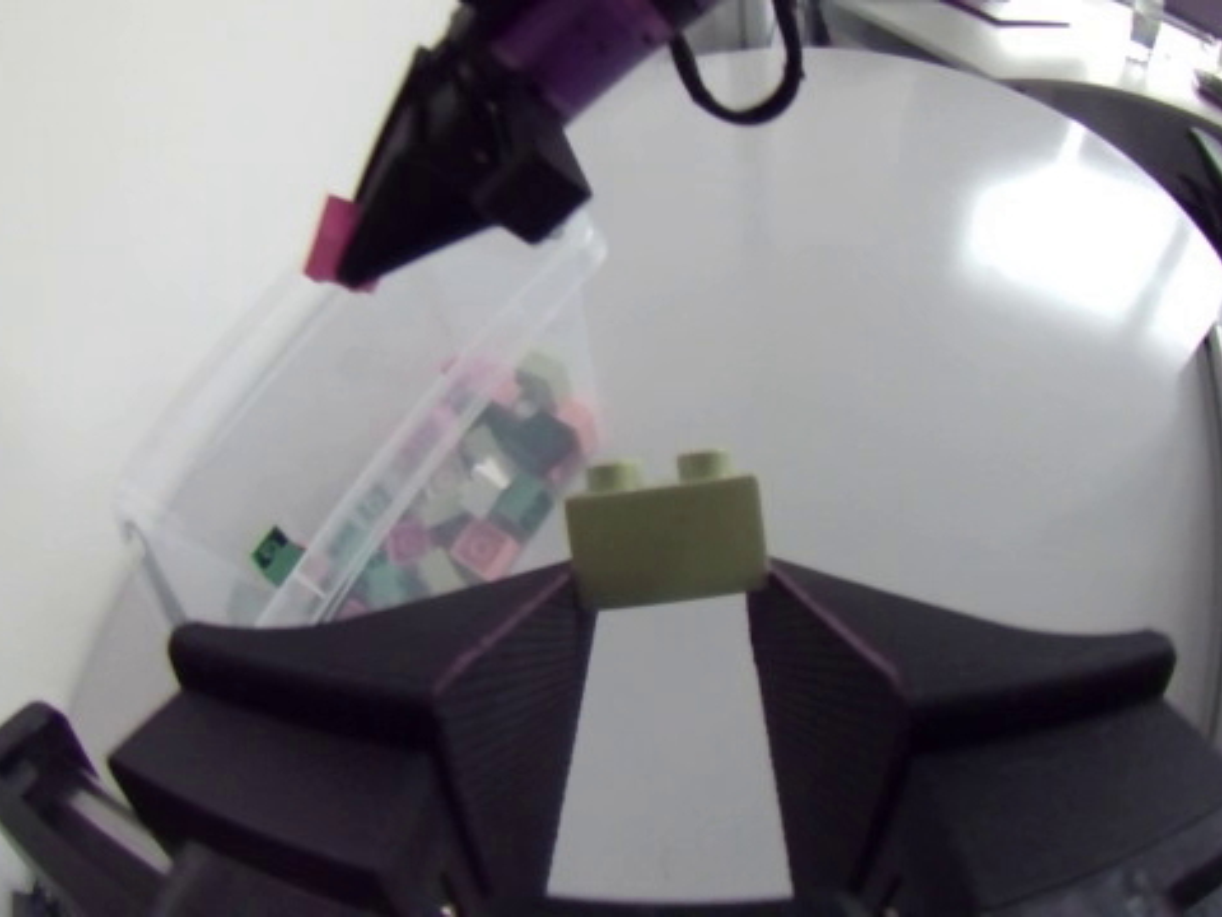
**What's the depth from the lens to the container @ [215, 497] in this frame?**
10.4 inches

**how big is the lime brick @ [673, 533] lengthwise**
1.3 inches

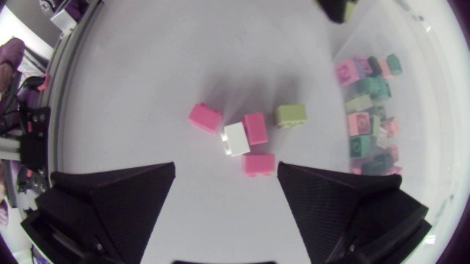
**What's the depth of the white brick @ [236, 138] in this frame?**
6.7 inches

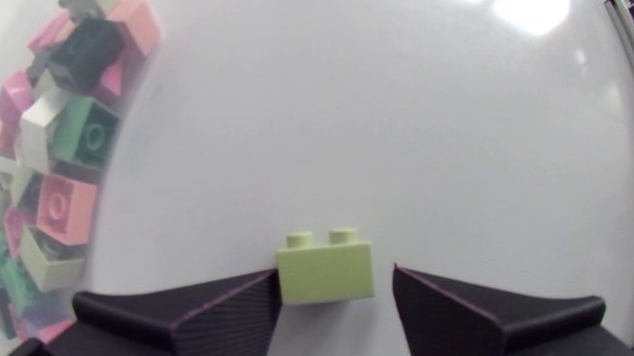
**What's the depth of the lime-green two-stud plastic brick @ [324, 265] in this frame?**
3.5 inches

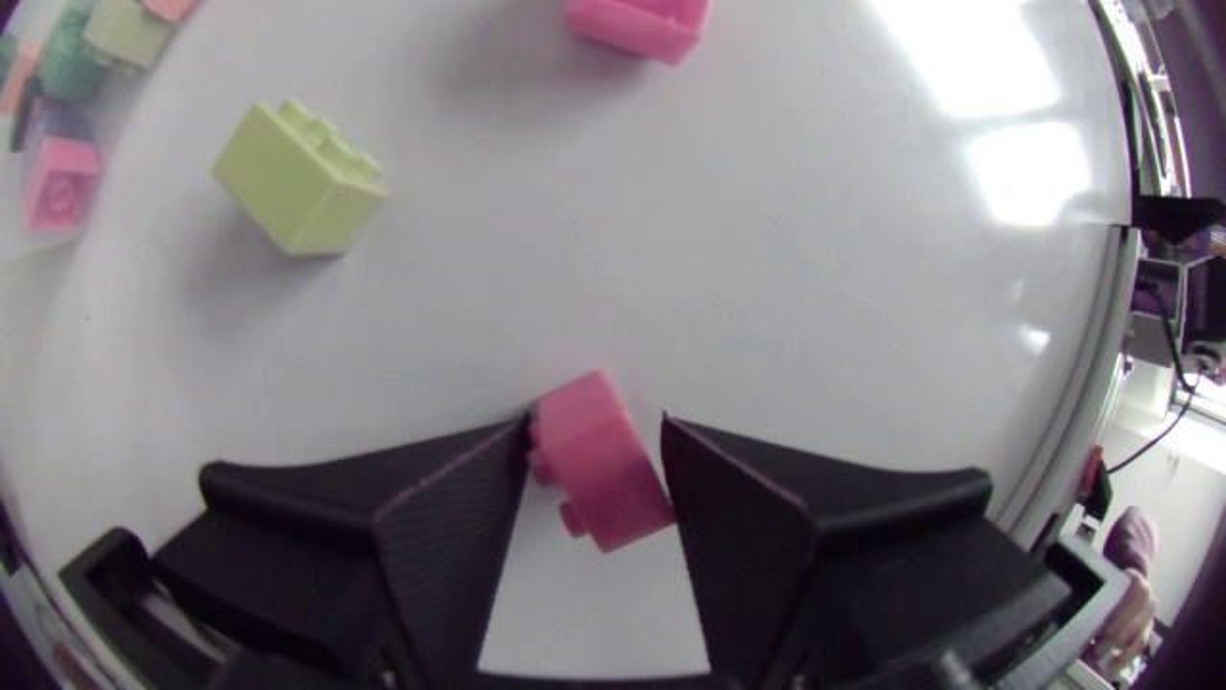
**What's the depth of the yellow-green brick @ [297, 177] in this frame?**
2.7 inches

